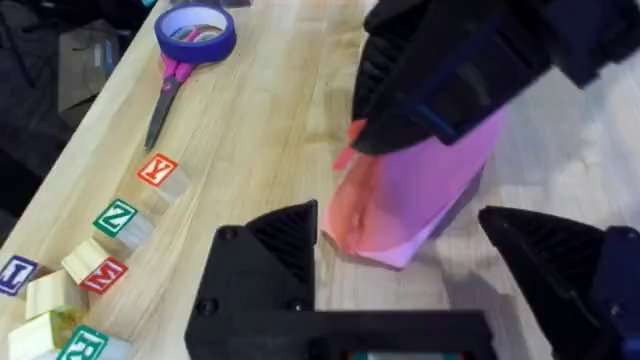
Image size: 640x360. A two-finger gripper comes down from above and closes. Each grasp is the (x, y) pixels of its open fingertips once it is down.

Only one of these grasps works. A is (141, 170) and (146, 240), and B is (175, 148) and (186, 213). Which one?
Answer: B

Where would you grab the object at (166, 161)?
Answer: [[151, 203], [184, 166]]

